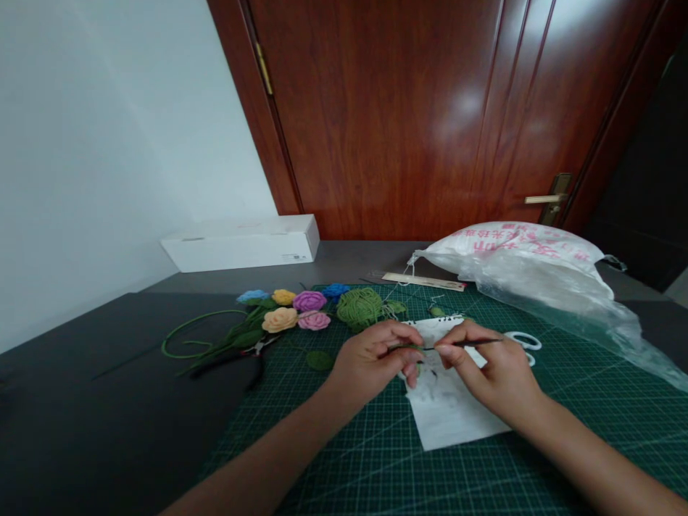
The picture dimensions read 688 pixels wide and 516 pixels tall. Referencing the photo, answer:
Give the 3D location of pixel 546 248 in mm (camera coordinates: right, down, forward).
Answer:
(350, -22, 332)

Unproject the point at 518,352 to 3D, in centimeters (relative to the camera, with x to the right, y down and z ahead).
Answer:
(15.0, 11.0, 17.4)

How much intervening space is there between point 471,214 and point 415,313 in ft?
1.807

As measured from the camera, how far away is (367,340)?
236 millimetres

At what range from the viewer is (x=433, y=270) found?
1.776 ft

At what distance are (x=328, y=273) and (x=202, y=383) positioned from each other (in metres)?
0.365

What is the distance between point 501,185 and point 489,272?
1.791 feet

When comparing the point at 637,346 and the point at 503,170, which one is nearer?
the point at 637,346

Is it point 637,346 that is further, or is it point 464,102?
point 464,102

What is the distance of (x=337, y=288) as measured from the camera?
0.511 meters

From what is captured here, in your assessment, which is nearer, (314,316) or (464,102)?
(314,316)

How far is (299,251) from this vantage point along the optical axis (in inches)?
27.93

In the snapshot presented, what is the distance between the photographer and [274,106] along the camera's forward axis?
0.684 meters

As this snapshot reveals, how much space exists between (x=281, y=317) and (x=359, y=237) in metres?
0.540

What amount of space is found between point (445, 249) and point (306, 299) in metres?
0.301

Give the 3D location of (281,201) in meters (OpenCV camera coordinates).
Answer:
(-0.208, -0.259, 0.863)

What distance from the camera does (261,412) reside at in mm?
314

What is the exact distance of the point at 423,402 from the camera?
0.894 feet

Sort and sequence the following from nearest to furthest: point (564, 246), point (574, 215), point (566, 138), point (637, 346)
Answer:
point (637, 346) → point (564, 246) → point (566, 138) → point (574, 215)

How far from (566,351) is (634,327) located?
136mm

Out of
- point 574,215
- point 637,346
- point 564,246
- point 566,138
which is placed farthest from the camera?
point 574,215

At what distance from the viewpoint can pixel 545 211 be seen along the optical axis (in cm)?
64.2

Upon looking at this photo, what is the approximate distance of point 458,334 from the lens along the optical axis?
0.203 m
